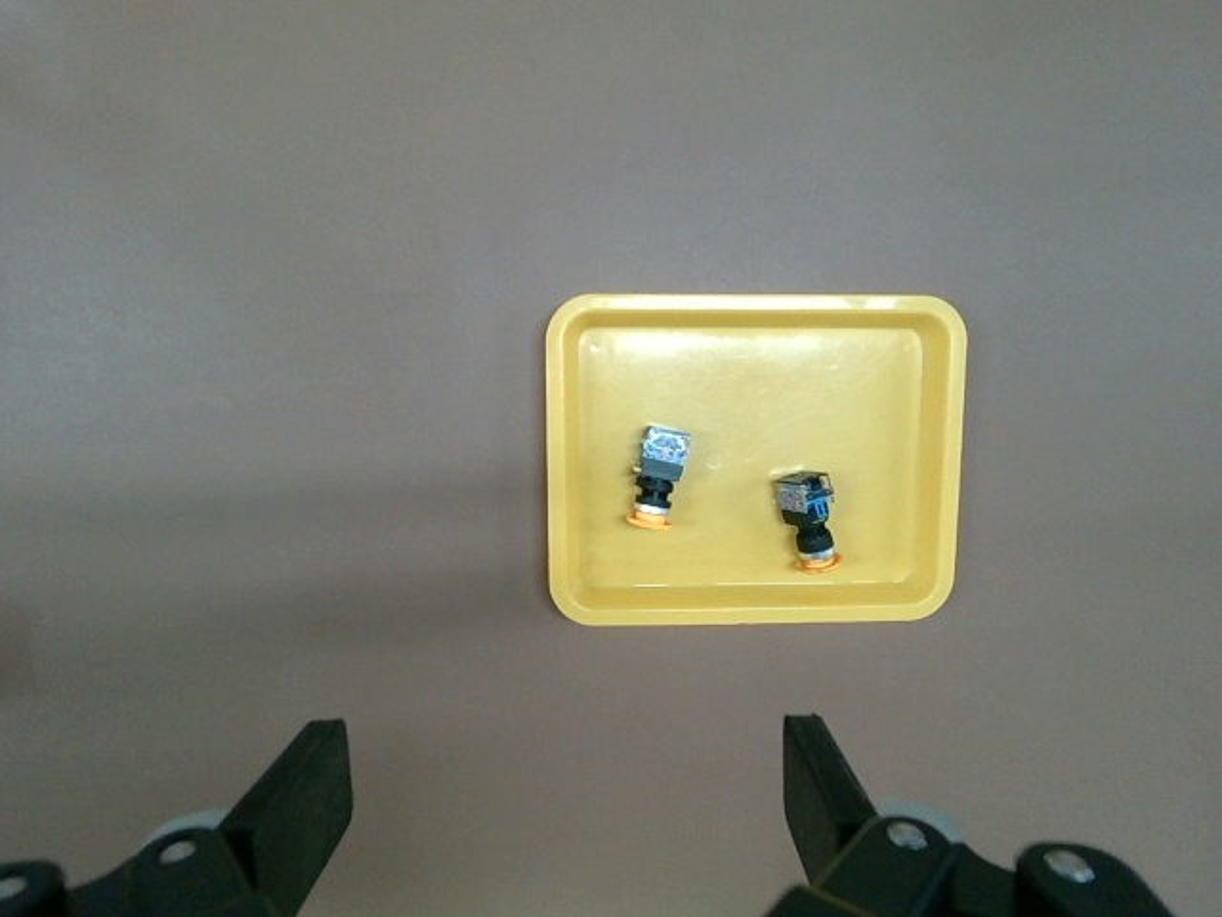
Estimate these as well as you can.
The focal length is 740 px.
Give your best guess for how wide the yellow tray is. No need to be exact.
approx. 328 millimeters

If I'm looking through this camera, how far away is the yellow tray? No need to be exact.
approx. 609 millimeters

